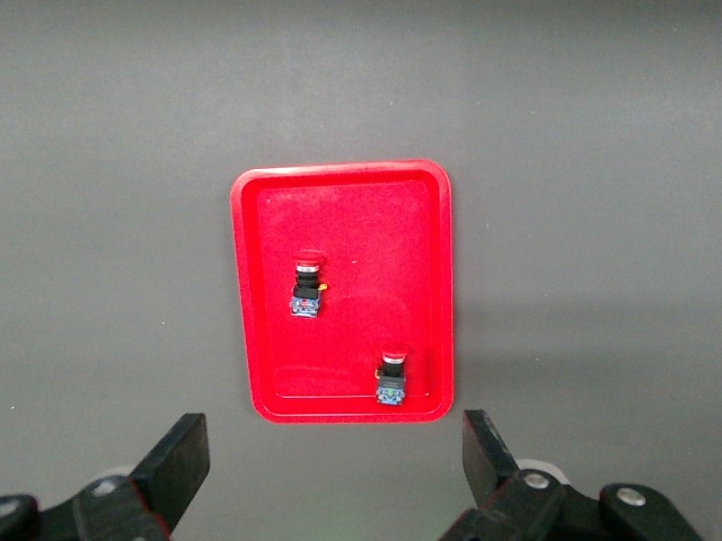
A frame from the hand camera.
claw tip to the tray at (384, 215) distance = 41.0 centimeters
